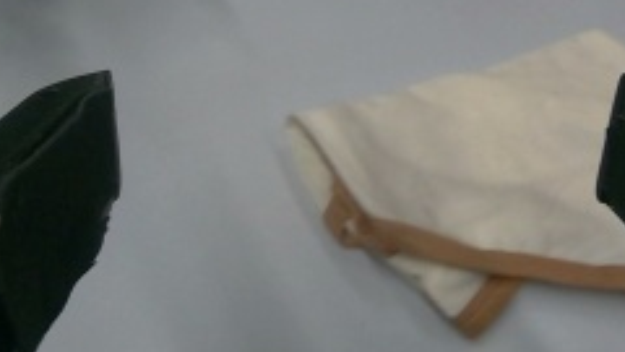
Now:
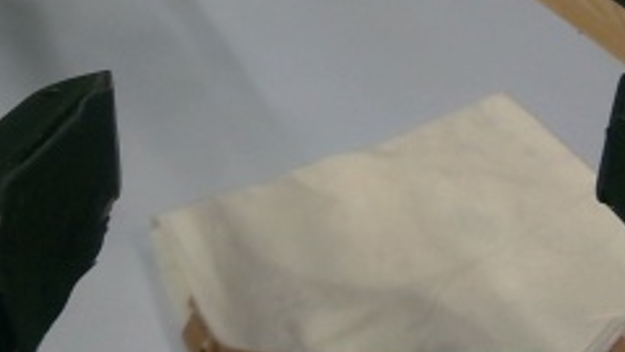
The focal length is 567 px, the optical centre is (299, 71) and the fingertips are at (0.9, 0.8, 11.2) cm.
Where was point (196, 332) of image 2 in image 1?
[339, 212]
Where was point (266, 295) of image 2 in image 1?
[402, 183]
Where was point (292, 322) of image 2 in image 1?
[427, 207]
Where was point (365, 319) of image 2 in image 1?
[493, 209]
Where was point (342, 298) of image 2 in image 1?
[469, 191]
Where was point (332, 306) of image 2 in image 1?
[461, 196]
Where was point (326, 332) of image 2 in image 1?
[458, 217]
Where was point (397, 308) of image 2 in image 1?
[521, 202]
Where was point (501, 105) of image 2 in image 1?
[598, 40]
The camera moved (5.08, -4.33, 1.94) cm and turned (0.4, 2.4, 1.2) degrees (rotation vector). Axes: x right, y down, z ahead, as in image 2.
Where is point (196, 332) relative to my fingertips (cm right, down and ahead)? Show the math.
Match in image 1: (339, 212)
Lens distortion: small
Corrected for the turn = (339, 212) rotated by (-0.4, -2.4, -1.2) degrees = (318, 215)
Shift in x = 318 - 196 = 122 px
Pixels from centre = 318 - 299 = 19 px
Depth = (focal length * move right - pixels from centre * move ahead) / shift = (567 * 5.08 - 19 * 1.94) / 122 = (2880.36 - 36.86) / 122 = 2843.5 / 122 = 23.3 cm
Right of the camera = (x - centre x) * depth / focal length = (196 - 299) * 23.3 / 567 = -4.2 cm
Down from the camera = (y - centre y) * depth / focal length = (332 - 71) * 23.3 / 567 = 10.7 cm
Offset = (right, down, depth) - fingertips = (-4.2, 10.7, 23.3) - (0.9, 0.8, 11.2) = (-5.1, 9.9, 12.1) cm
Is that point where the fingertips would close? no
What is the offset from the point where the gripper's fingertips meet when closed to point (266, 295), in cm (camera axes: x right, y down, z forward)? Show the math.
Match in image 1: (402, 183)
Lens distortion: small
Corrected for the turn = (402, 183) rotated by (-0.4, -2.4, -1.2) degrees = (380, 184)
Shift in x = 380 - 266 = 114 px
Pixels from centre = 380 - 299 = 81 px
Depth = (focal length * move right - pixels from centre * move ahead) / shift = (567 * 5.08 - 81 * 1.94) / 114 = (2880.36 - 157.14) / 114 = 2723.22 / 114 = 23.9 cm
Right of the camera = (x - centre x) * depth / focal length = (266 - 299) * 23.9 / 567 = -1.4 cm
Down from the camera = (y - centre y) * depth / focal length = (295 - 71) * 23.9 / 567 = 9.4 cm
Offset = (right, down, depth) - fingertips = (-1.4, 9.4, 23.9) - (0.9, 0.8, 11.2) = (-2.3, 8.6, 12.7) cm
Is that point where the fingertips would close? no
